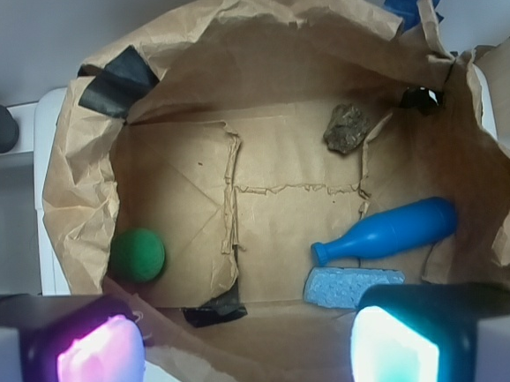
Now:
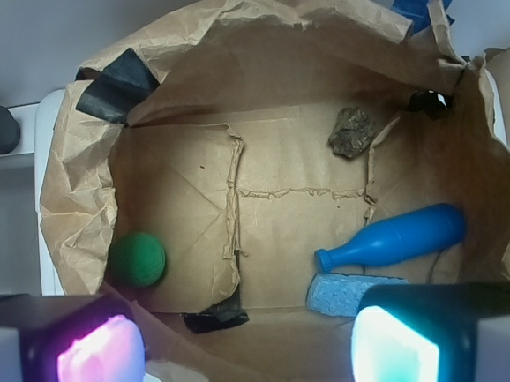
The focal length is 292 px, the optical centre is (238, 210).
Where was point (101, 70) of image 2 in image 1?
[102, 66]
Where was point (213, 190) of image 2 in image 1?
[211, 186]
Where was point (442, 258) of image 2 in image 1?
[435, 250]
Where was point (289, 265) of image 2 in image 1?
[287, 258]
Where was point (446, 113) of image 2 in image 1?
[437, 109]
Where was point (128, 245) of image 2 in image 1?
[128, 240]
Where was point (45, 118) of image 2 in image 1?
[44, 117]
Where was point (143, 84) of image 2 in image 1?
[143, 80]
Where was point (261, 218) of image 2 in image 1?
[258, 213]
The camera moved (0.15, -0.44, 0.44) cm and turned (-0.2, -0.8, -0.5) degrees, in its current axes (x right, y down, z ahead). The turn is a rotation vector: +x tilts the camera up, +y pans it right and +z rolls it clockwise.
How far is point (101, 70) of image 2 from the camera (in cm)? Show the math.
Same point in image 1: (102, 66)
Lens distortion: too large to triangulate
Estimated depth ≈ 13.5 cm
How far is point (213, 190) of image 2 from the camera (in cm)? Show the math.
Same point in image 1: (211, 186)
Lens distortion: small
With the camera's turn undone = (211, 186) rotated by (0.2, 0.8, 0.5) degrees = (215, 185)
Shift in y = 185 − 190 = -5 px, too small to triangulate
Estimated depth ≈ 23.4 cm
